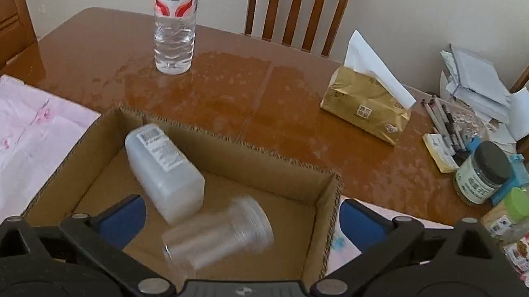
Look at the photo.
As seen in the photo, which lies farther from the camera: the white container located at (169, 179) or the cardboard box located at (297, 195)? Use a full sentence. Between the white container located at (169, 179) and the cardboard box located at (297, 195), the greater distance from the camera belongs to the cardboard box.
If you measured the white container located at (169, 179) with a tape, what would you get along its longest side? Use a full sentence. At full length, the white container located at (169, 179) measures close to 3.9 inches.
